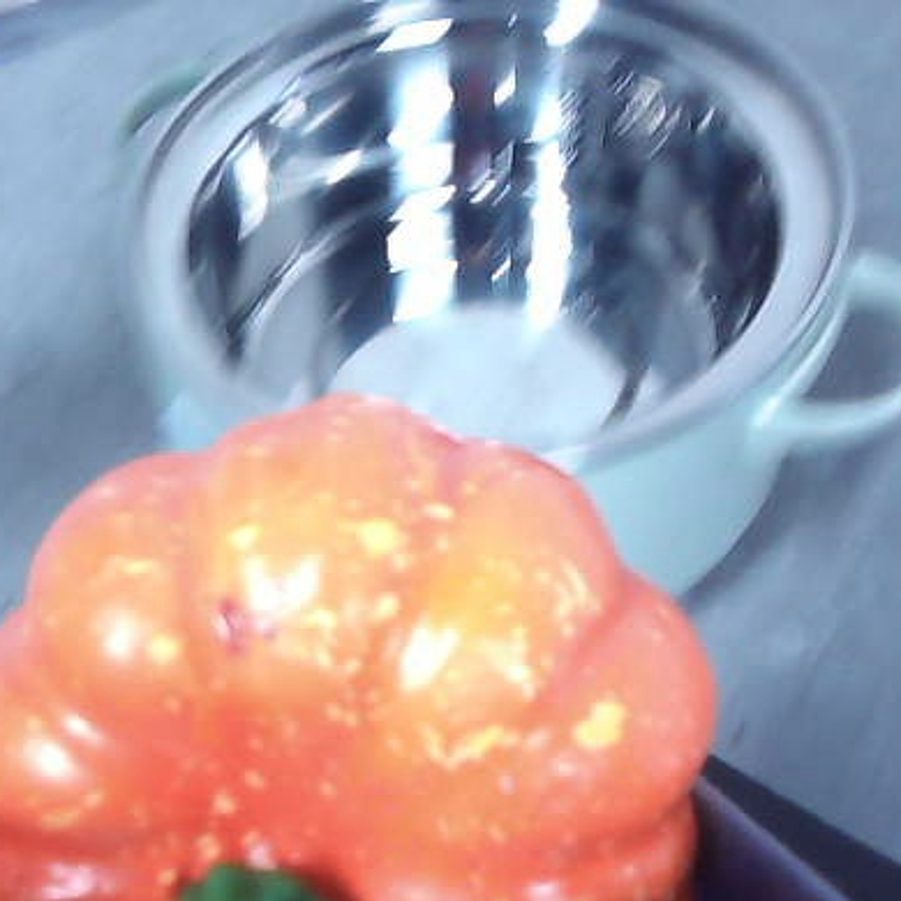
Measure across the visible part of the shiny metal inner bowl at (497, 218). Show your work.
True size ≈ 22.9 cm
Edges: (183, 225), (835, 225)
Size in pixels = 835 - 183 = 652 px
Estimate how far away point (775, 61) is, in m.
0.359
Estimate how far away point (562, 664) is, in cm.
8.6
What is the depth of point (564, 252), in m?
0.456
